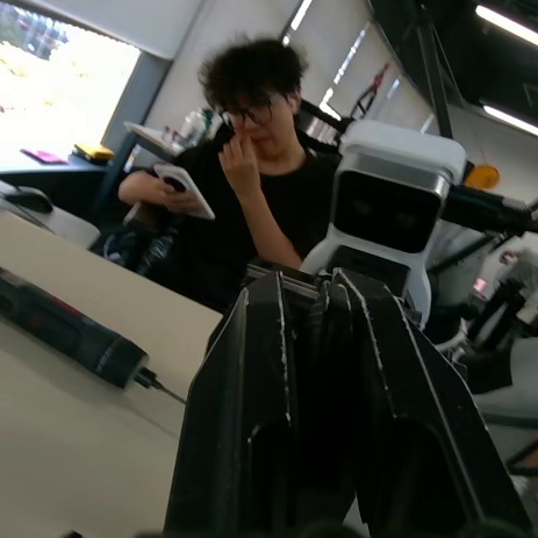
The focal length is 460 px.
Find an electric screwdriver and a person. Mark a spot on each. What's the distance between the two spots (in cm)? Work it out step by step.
Electric screwdriver: pixel (57, 322), depth ≈ 39.1 cm
Person: pixel (259, 166), depth ≈ 107.4 cm
Offset in the image plane ≈ 30.6 cm
Depth offset = 107.4 - 39.1 = 68.3 cm
Distance = √(offset in the image plane² + depth offset²) = √(30.6² + 68.3²) = 74.8 cm
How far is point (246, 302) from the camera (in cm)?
7.6
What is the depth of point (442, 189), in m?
0.166
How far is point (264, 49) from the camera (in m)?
0.927
